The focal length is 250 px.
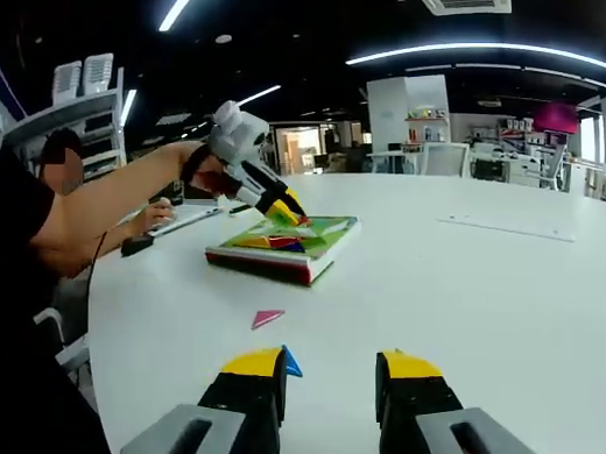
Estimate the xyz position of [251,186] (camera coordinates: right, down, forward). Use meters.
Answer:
(-0.078, -0.060, 0.358)

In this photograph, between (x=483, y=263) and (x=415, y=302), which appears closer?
(x=415, y=302)

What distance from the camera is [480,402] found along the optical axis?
102 millimetres

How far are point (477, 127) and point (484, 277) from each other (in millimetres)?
5598

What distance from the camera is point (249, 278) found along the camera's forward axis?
0.336 meters

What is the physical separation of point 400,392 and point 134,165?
40.2 centimetres

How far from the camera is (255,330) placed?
0.750 ft

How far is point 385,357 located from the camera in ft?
0.308

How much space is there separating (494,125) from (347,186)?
17.211 ft

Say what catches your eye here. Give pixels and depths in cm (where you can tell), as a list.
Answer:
- small blue triangle (290,362)
- board (284,246): 36.5 cm
- pink triangle (267,319): 24.3 cm

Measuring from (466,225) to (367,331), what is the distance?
33.4cm

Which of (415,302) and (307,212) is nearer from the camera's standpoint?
(415,302)

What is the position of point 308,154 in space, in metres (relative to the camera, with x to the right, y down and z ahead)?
(0.094, -1.596, 5.242)

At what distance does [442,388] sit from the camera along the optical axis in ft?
0.211

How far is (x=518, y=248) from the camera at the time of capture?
0.277m

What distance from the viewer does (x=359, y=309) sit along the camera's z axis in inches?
9.33

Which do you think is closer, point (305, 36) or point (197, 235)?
point (197, 235)

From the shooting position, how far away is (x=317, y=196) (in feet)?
2.633
